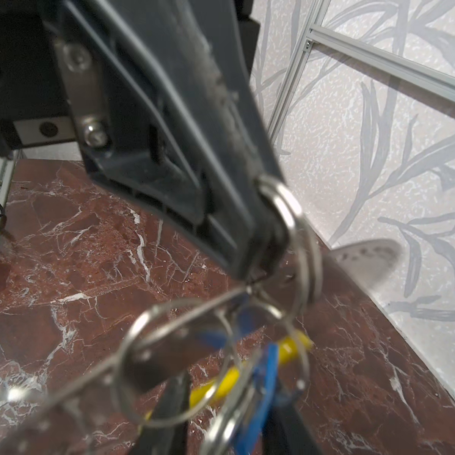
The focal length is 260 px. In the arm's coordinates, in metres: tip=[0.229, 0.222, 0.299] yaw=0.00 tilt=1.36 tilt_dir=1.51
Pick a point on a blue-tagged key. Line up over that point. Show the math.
Blue-tagged key: at (267, 387)
Going straight down, the gripper lands: below the image
Gap right in the image: about 0.010 m
Gap up in the image: about -0.009 m (as if seen from straight overhead; perspective puts the point's pixel above the landing spot)
Image right, in the arm's axes = (cos(yaw), sin(yaw)) = (cos(0.00), sin(0.00)) = (1.000, 0.000)
Image up, in the arm's axes = (-sin(yaw), cos(yaw)) = (0.000, 1.000)
Move = gap right * image right + gap up * image up = 0.010 * (1.000, 0.000) + (-0.009) * (0.000, 1.000) = (0.010, -0.009) m
Target = tip + move = (0.229, 0.222) + (0.010, -0.009) = (0.239, 0.213) m
Distance to move = sqrt(0.010^2 + (-0.009)^2) = 0.013 m
Lined up before the move (within 0.02 m)? 0.013 < 0.02, so yes
